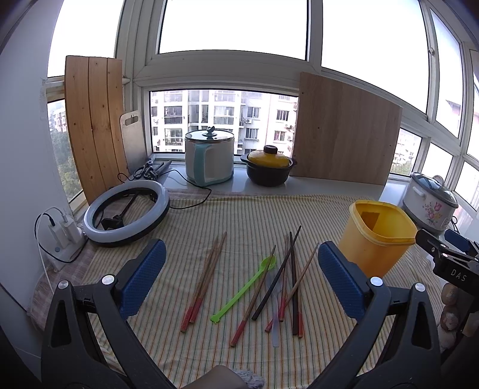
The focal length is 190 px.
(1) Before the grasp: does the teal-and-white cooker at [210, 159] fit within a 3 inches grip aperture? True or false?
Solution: False.
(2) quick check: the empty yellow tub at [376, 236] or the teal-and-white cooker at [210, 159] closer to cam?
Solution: It's the empty yellow tub.
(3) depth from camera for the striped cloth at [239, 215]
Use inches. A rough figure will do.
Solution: It's roughly 19 inches from the lens.
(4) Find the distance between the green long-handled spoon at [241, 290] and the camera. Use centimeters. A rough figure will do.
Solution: 28 centimeters.
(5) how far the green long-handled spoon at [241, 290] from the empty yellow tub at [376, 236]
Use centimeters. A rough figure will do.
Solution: 23 centimeters or so.
